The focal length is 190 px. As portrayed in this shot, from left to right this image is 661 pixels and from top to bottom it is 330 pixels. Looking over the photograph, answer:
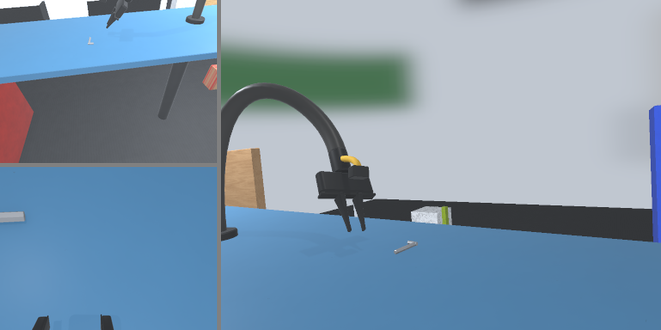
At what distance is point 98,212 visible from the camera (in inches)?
6.65

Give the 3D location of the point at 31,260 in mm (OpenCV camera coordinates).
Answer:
(-59, 9, 143)

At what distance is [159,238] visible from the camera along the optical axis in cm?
17.7

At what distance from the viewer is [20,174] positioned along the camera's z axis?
160 mm

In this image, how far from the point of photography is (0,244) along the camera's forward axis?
141mm

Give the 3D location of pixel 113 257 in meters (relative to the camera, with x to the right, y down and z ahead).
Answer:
(0.004, 0.007, 0.161)

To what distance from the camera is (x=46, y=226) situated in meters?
0.15

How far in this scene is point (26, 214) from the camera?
152mm

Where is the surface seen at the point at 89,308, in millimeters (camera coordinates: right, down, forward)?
(-15, 46, 145)

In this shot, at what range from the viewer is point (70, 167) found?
0.17 metres

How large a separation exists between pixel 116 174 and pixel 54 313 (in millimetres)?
136

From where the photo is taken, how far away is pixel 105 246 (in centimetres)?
16.2

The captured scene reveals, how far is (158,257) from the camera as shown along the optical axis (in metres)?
0.17
